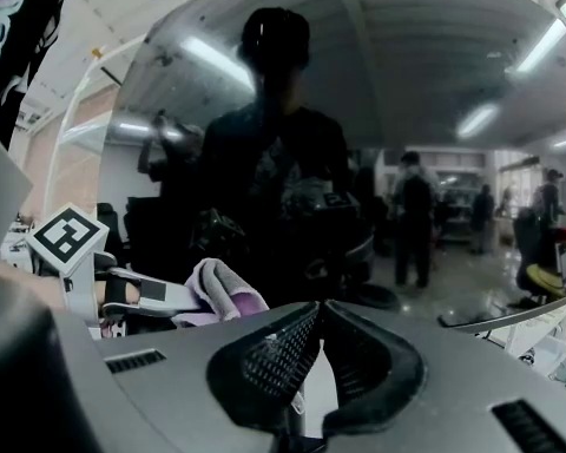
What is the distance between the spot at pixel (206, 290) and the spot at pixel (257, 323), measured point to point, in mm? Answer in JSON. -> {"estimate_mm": 123}
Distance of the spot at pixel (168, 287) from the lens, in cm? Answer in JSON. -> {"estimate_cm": 17.1}
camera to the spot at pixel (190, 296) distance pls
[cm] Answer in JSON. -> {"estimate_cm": 18.1}
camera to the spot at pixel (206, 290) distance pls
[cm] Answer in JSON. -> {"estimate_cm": 18.1}
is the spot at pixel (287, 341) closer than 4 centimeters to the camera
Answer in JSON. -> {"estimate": false}
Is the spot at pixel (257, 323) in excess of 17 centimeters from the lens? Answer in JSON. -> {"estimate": false}
